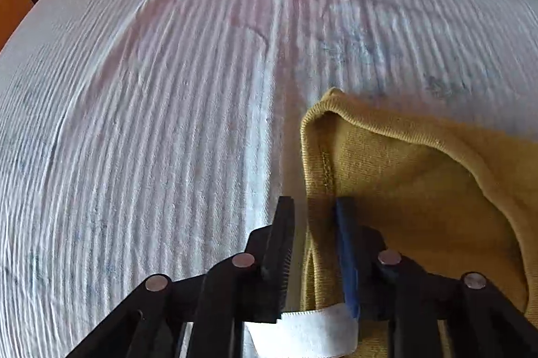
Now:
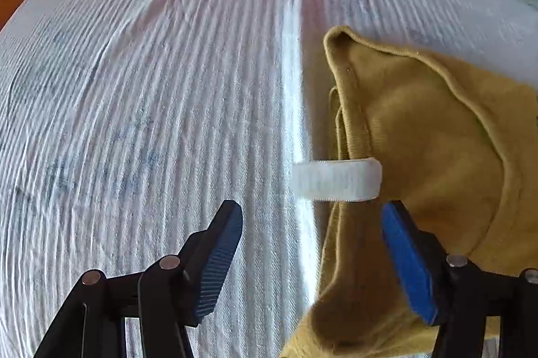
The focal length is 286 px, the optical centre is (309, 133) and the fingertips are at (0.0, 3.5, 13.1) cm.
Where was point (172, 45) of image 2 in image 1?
[123, 121]
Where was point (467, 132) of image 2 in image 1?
[491, 241]
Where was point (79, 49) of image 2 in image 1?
[42, 117]
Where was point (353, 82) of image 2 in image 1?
[330, 199]
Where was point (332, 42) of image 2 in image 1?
[311, 128]
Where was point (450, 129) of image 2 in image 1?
[468, 240]
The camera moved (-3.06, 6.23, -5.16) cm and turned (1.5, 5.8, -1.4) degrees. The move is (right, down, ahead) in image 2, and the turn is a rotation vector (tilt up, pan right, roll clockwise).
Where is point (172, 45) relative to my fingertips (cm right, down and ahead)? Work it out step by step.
Match in image 1: (123, 121)
Lens distortion: too large to triangulate
Estimated depth ≈ 19.8 cm
Right of the camera ≈ -10.8 cm
Down from the camera ≈ -6.9 cm
Offset = (right, down, depth) - fingertips = (-10.8, -6.9, 19.8) - (0.0, 3.5, 13.1) = (-10.8, -10.4, 6.7) cm
Is that point where the fingertips would close? no
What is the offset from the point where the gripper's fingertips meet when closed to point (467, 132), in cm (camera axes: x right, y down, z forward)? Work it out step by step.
Match in image 1: (491, 241)
Lens distortion: too large to triangulate
Estimated depth ≈ 16.2 cm
Right of the camera ≈ 10.0 cm
Down from the camera ≈ -0.1 cm
Offset = (right, down, depth) - fingertips = (10.0, -0.1, 16.2) - (0.0, 3.5, 13.1) = (10.0, -3.6, 3.1) cm
Is that point where the fingertips would close? no
